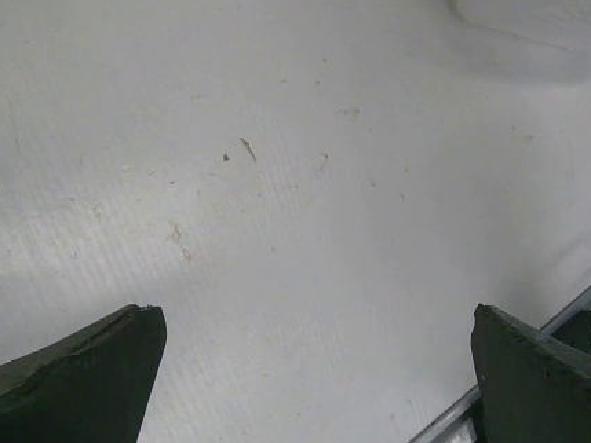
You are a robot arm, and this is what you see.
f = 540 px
Query: What's the camera depth reading for the spot at [396, 146]?
A) 388 mm
B) 648 mm
Result: A
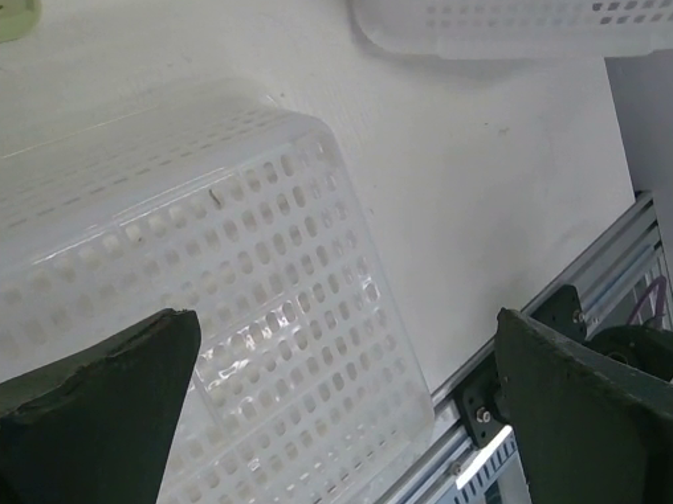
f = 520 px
Query: What's the camera depth reading for the spot at [537, 212]?
A) 921 mm
B) 1644 mm
C) 516 mm
Result: C
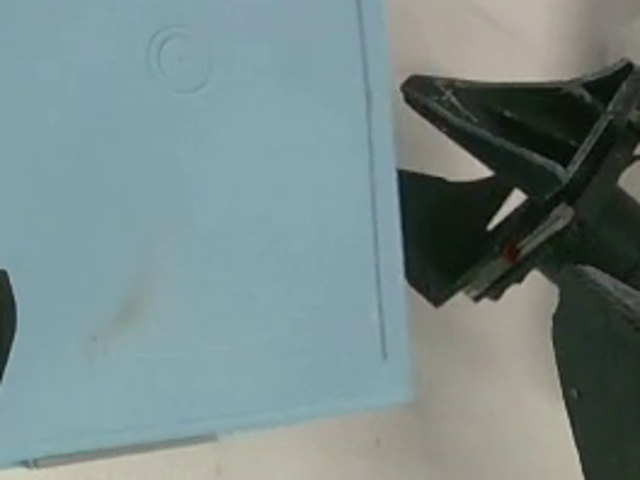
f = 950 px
Query: What's the camera depth reading for the spot at [52, 124]?
A) 662 mm
B) 1417 mm
C) 310 mm
Result: C
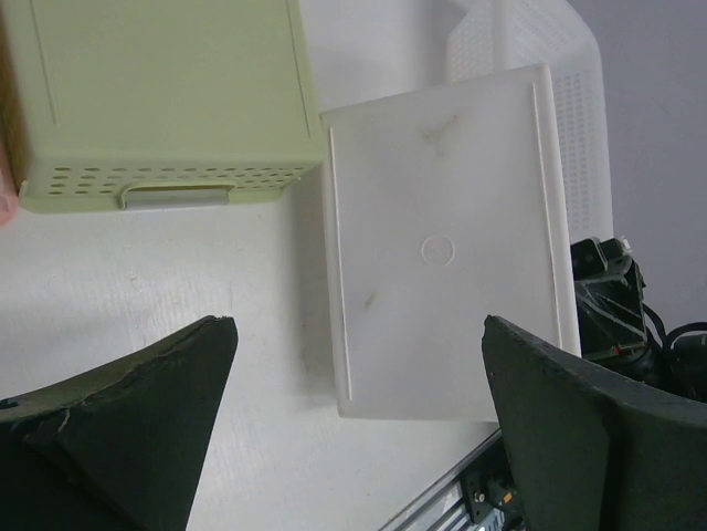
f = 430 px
Query: What's the camera depth reading for the spot at [488, 513]?
A) 1628 mm
B) 327 mm
C) 953 mm
D) 558 mm
Result: D
